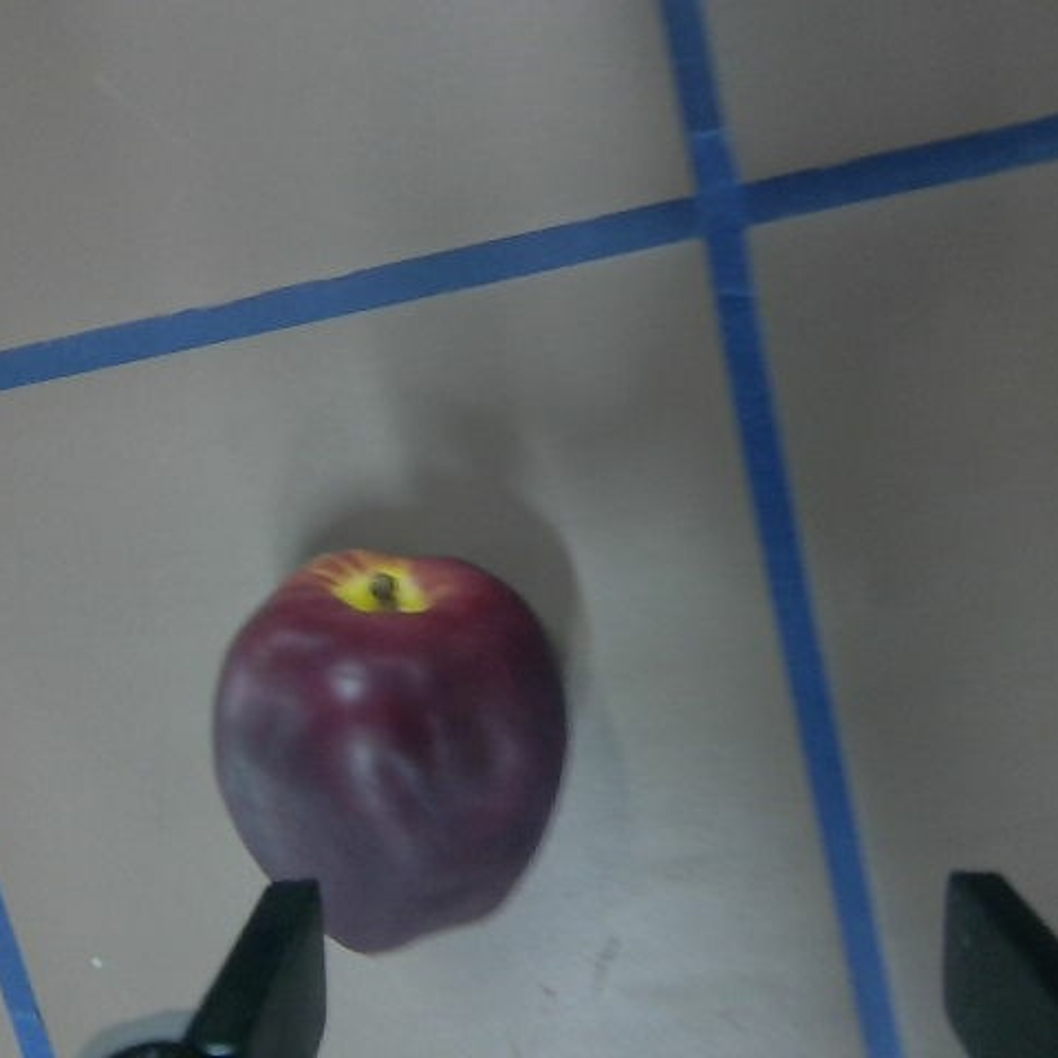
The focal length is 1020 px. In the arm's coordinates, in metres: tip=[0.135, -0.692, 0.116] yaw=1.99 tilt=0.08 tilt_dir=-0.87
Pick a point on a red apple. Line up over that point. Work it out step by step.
Red apple: pixel (393, 715)
Spot straight below the gripper: (628, 696)
Offset right in the picture ≈ -0.047 m
Offset up in the picture ≈ 0.014 m
Picture right, in the arm's axes = (cos(yaw), sin(yaw)) = (cos(1.99), sin(1.99)) = (-0.407, 0.913)
Picture up, in the arm's axes = (-sin(yaw), cos(yaw)) = (-0.913, -0.407)
Move = offset right × picture right + offset up × picture up = -0.047 × (-0.407, 0.913) + 0.014 × (-0.913, -0.407) = (0.006, -0.049) m
Target = tip + move = (0.135, -0.692) + (0.006, -0.049) = (0.141, -0.741) m
Distance to move = √(0.006² + (-0.049)²) = 0.049 m
Lined up before moving (within 0.02 m)? 0.049 ≥ 0.02, so no
